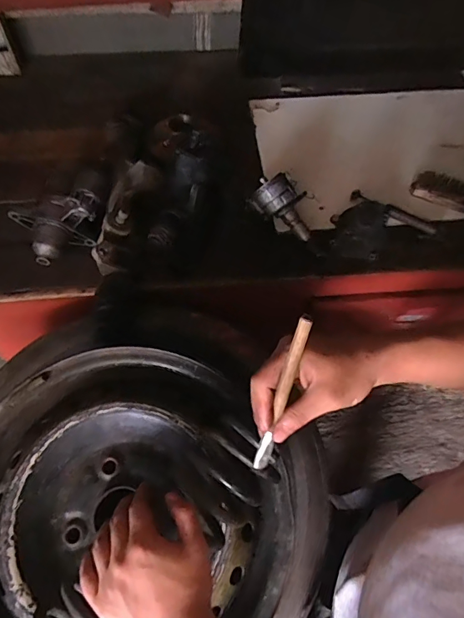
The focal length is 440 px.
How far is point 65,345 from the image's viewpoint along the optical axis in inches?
27.05

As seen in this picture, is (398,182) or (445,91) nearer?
(398,182)

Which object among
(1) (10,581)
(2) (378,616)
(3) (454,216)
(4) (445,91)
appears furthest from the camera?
(4) (445,91)

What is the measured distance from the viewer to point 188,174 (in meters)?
0.761

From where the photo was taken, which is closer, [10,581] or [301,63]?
[10,581]

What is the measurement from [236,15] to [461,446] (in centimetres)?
127.7

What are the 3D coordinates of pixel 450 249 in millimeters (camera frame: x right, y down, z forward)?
(404, -109, 819)

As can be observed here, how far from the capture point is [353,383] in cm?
37.5

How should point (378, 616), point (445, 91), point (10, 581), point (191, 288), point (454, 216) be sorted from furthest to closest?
point (445, 91)
point (454, 216)
point (191, 288)
point (10, 581)
point (378, 616)

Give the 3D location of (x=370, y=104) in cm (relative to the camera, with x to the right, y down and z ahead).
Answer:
(31.0, -45.7, 98.9)

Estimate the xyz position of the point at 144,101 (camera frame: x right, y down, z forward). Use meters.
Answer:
(-0.188, -0.447, 0.954)

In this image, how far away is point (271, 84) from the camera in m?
0.986

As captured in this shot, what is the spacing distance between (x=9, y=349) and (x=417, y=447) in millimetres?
1126

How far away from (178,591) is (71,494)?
0.212 meters

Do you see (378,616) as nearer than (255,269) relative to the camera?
Yes

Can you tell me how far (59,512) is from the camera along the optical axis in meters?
0.508

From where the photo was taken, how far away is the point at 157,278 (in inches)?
29.21

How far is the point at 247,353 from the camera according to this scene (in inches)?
28.19

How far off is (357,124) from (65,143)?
0.611 metres

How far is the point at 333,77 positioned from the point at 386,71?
0.121m

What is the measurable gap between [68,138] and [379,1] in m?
0.670

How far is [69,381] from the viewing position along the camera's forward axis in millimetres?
545

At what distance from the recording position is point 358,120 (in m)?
0.970
